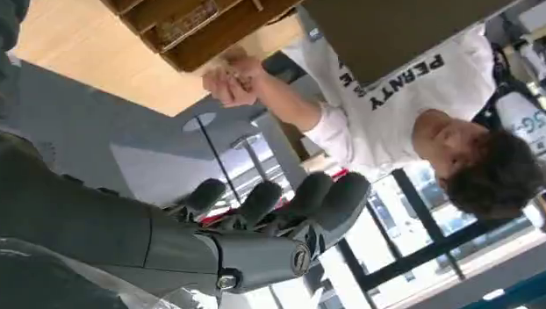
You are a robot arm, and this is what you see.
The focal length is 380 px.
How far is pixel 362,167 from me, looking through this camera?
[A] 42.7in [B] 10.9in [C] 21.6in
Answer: [A]
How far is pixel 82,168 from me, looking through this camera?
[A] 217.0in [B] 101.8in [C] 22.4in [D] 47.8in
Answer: [D]
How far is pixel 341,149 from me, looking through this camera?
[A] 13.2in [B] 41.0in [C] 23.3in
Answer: [B]
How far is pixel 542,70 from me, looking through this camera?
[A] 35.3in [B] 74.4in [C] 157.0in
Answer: [B]
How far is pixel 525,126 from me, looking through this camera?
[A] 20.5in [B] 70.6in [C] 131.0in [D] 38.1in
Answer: [B]
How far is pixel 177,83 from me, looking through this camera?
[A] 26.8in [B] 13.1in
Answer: [A]
